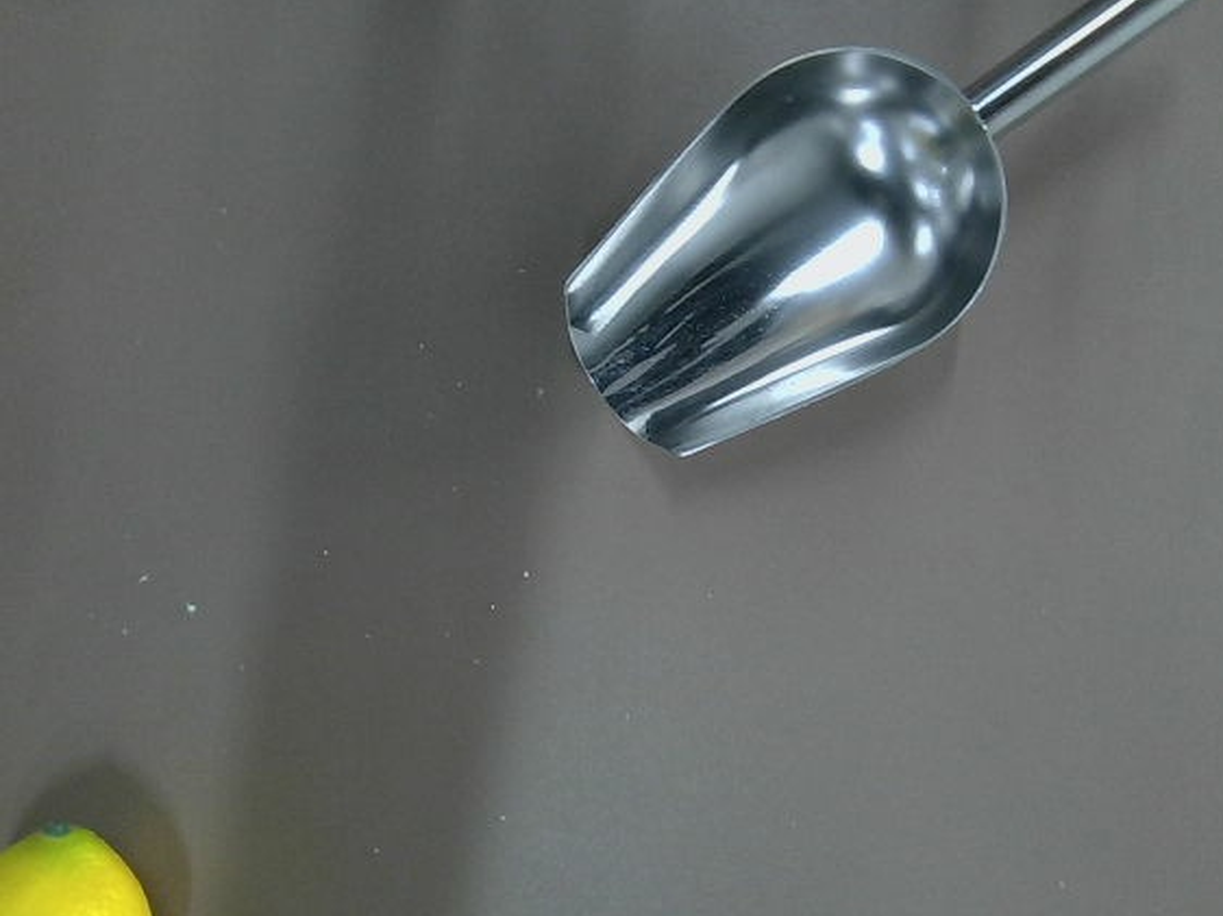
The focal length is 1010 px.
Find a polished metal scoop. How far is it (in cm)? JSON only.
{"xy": [806, 246], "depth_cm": 32.5}
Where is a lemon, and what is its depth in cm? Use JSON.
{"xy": [66, 908], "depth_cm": 31.3}
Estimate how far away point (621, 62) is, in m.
0.349
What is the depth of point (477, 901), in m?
0.356
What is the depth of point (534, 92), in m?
0.349
